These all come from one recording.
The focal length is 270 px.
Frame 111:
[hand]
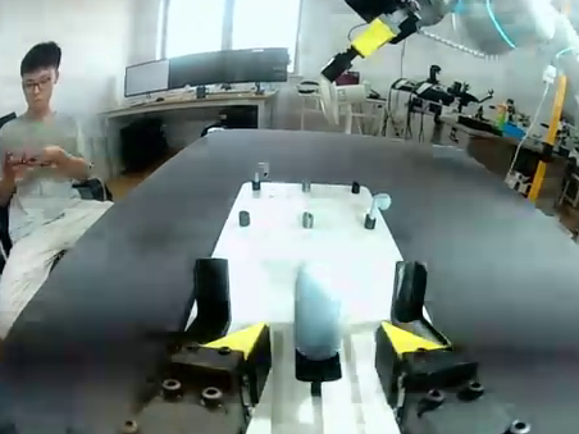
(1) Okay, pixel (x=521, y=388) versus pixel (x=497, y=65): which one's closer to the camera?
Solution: Pixel (x=521, y=388)
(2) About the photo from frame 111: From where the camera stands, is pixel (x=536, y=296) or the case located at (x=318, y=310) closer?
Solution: The case located at (x=318, y=310)
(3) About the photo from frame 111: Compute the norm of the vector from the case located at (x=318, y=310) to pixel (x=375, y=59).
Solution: About 2.75 metres
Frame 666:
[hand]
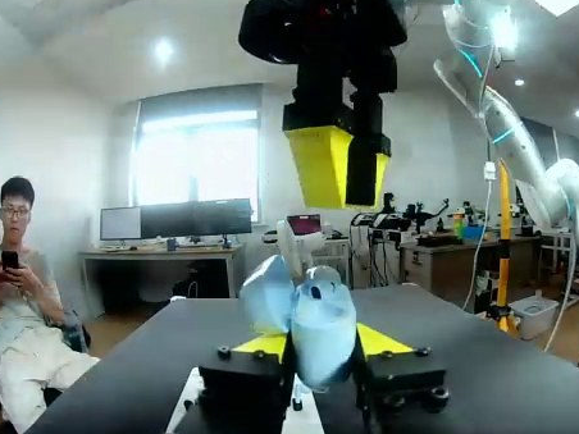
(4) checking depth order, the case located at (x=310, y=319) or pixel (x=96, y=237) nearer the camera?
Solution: The case located at (x=310, y=319)
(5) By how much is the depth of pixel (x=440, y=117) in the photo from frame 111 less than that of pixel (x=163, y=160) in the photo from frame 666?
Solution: 1.31 metres
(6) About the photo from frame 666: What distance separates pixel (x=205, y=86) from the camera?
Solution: About 2.74 metres
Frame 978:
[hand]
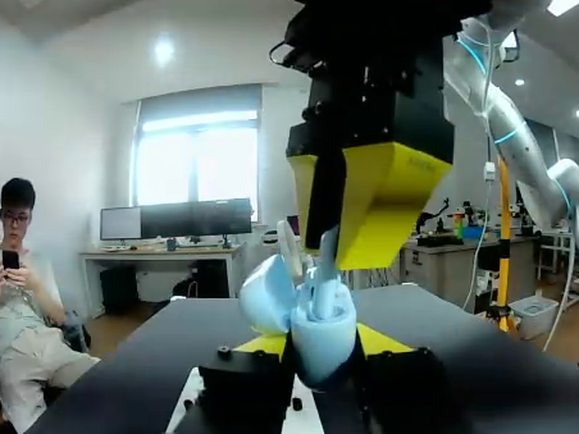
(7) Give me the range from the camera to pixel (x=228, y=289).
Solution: About 2.16 metres
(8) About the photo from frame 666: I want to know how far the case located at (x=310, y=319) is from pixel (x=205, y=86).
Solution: About 3.21 metres
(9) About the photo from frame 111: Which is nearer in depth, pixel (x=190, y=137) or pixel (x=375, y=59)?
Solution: Pixel (x=375, y=59)
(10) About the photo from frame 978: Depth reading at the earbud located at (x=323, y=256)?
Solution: About 0.09 metres
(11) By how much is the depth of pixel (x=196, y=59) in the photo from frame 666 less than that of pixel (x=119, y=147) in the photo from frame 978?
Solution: 0.50 metres
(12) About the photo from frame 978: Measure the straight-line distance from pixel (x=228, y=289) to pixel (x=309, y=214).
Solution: About 2.22 metres
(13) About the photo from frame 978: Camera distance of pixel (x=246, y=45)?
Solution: About 2.14 metres
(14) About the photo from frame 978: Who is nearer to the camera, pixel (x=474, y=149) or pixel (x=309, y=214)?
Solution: Pixel (x=309, y=214)
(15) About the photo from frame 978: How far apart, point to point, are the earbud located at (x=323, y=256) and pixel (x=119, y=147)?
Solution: About 3.47 metres
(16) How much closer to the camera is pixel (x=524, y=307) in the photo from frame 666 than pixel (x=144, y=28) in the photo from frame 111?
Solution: 0.96 metres
